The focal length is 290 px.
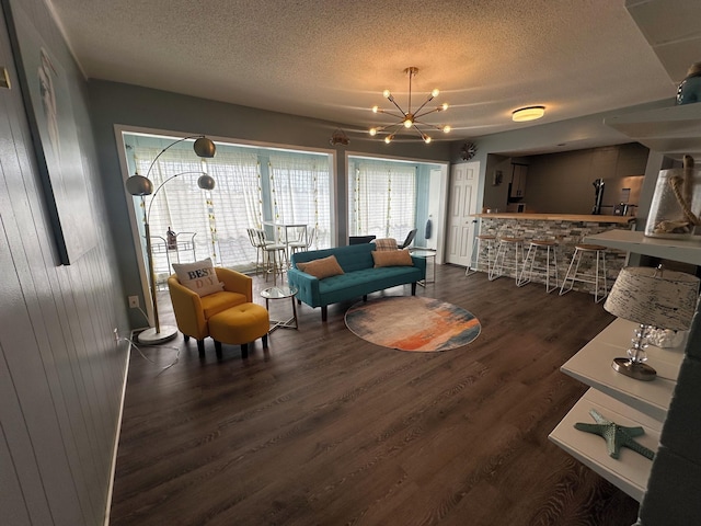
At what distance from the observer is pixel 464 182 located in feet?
19.7

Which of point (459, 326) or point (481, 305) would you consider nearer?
point (459, 326)

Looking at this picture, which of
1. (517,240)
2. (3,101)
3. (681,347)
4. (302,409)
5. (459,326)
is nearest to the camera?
(3,101)

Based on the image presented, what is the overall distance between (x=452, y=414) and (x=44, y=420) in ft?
6.84

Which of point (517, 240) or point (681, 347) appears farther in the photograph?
point (517, 240)

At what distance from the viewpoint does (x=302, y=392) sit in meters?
2.24

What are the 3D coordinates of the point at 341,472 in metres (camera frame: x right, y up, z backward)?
(-0.05, -1.16, -1.60)

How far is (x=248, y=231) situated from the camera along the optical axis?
5.50 metres

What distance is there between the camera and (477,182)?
5797 mm

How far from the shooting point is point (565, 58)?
2459 mm

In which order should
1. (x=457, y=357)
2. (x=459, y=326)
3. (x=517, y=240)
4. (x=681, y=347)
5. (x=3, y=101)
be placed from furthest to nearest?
(x=517, y=240), (x=459, y=326), (x=457, y=357), (x=681, y=347), (x=3, y=101)

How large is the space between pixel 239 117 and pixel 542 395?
439cm

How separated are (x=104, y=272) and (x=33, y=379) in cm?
178

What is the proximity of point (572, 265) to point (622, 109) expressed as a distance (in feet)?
7.34

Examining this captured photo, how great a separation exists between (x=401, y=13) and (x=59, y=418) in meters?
2.67

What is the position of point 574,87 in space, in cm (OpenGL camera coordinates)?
(243, 190, -311)

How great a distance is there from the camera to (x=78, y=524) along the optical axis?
1.04m

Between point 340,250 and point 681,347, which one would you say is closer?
point 681,347

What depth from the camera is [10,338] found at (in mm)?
759

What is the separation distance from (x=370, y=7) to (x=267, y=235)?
196 inches

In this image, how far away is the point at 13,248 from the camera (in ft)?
2.76

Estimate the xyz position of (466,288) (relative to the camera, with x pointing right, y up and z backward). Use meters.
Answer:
(1.92, -0.43, -4.77)

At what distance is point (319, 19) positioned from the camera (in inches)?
75.4
